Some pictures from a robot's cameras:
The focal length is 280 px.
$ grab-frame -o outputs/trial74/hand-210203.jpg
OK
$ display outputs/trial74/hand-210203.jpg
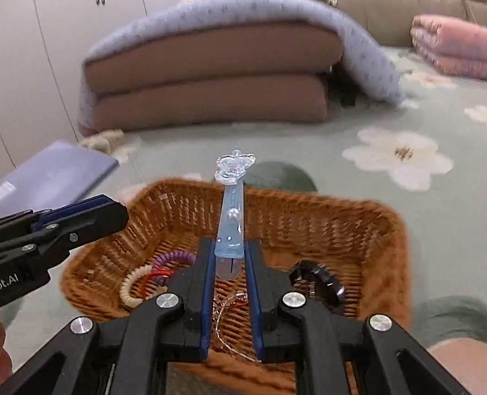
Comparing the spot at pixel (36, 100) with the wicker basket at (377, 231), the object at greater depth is the spot at pixel (36, 100).
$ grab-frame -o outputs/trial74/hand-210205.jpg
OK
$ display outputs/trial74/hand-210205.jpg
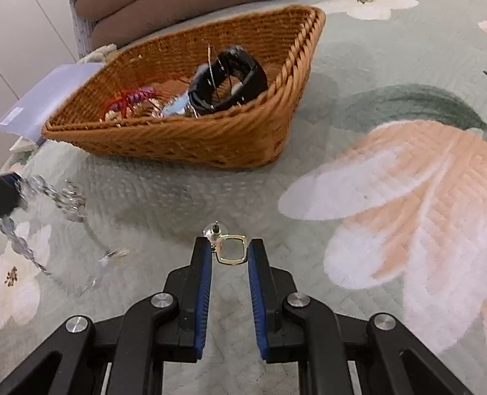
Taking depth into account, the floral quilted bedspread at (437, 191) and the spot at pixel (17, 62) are 60.8 inches apart.
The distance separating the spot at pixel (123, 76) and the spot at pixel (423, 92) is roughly 14.2 inches.
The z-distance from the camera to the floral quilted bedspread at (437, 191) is 5.4 inches.
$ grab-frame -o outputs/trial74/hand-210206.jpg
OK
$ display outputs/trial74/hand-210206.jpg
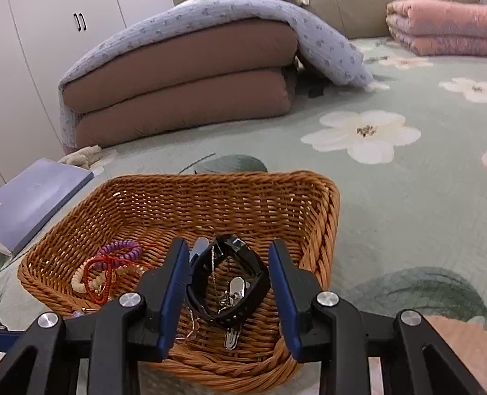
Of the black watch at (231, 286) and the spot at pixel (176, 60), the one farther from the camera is the spot at pixel (176, 60).
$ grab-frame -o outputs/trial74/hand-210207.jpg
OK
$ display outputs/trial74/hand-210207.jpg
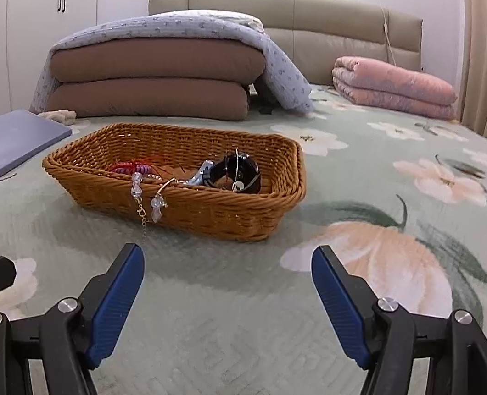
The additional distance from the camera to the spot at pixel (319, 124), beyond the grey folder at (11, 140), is 12.8 inches.
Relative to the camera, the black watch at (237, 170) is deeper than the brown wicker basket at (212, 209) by 3.0 inches.
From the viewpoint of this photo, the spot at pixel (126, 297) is 3.7 inches away.
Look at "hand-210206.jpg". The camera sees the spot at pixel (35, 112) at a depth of 43.6 inches.
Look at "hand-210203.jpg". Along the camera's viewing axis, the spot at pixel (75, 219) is 5.5 inches out.
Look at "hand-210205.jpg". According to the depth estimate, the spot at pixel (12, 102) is 36.6 inches from the camera.
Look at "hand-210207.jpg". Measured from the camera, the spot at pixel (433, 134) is 31.8 inches away.
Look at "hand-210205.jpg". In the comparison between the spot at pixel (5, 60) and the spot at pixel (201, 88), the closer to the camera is the spot at pixel (201, 88).
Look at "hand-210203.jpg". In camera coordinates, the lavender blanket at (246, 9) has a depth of 18.9 inches.
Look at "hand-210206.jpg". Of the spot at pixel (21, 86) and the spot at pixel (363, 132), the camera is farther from the spot at pixel (21, 86).
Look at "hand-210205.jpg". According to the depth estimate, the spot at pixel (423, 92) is 7.4 inches from the camera.
